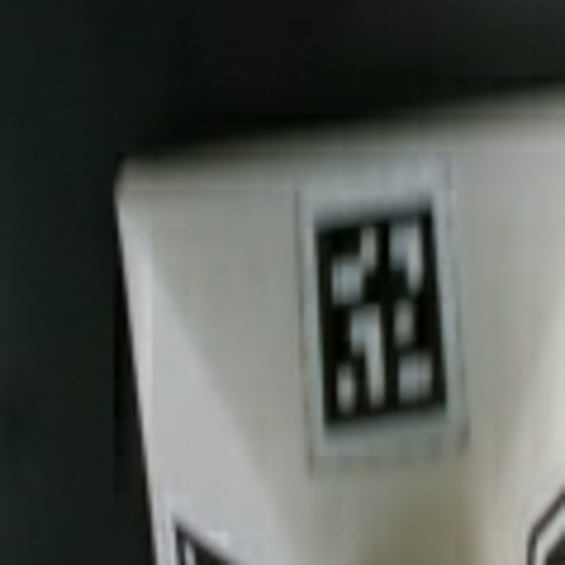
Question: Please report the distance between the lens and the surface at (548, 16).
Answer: About 0.128 m

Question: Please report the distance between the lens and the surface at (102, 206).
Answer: About 0.135 m

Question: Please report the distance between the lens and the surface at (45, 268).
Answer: About 0.137 m

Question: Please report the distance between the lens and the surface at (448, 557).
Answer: About 0.130 m

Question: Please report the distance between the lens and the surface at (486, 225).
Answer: About 0.123 m

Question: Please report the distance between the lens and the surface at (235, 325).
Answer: About 0.126 m

